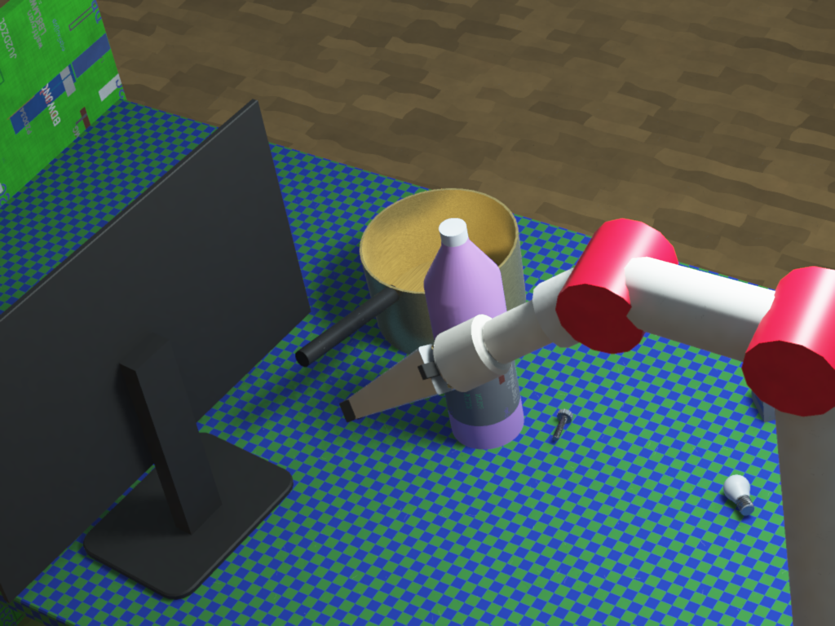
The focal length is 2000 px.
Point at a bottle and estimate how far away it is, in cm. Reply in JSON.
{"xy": [455, 301], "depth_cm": 221.6}
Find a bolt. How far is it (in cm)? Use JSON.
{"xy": [563, 420], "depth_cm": 237.1}
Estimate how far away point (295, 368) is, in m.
2.524
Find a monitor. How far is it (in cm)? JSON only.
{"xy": [149, 375], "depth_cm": 216.9}
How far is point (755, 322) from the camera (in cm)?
160.0
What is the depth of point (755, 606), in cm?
214.3
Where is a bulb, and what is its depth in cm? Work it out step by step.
Location: (739, 493)
Endpoints: (728, 478), (754, 509)
Size in pixels = √((754 − 728)² + (509 − 478)²) = 40 px
True size ≈ 4.6 cm
Depth = focal length × true size / size in pixels = 2000 × 4.6 / 40 = 230.0 cm
